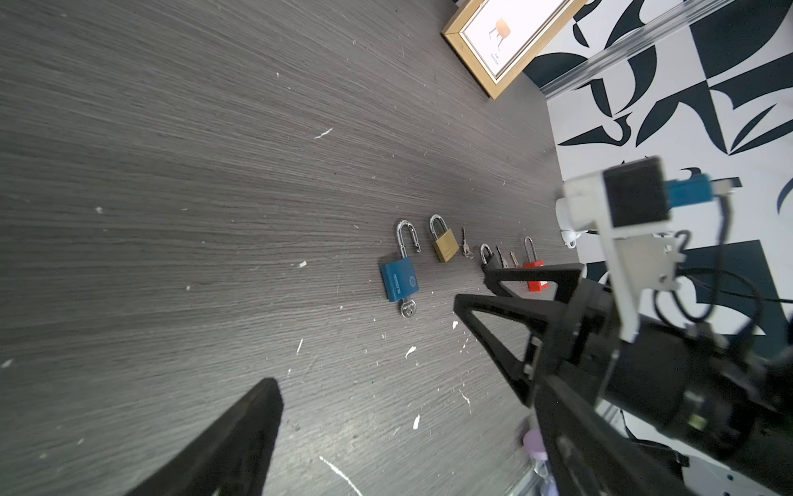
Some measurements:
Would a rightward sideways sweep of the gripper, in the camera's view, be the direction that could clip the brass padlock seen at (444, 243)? yes
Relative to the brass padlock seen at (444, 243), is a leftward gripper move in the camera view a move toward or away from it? away from
